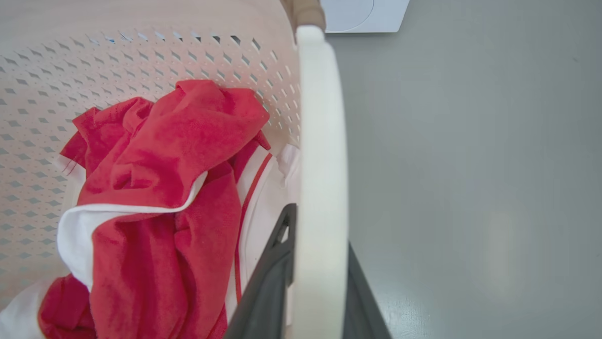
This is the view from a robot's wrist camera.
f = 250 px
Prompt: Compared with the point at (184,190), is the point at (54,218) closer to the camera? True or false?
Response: False.

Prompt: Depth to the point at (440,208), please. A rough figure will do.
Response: Approx. 194 millimeters.

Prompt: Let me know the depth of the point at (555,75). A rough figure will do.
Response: Approx. 197 millimeters.

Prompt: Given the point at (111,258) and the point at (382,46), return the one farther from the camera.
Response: The point at (382,46).

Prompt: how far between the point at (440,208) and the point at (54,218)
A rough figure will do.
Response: Approx. 317 millimeters.

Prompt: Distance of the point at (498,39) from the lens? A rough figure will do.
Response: Approx. 209 millimeters.

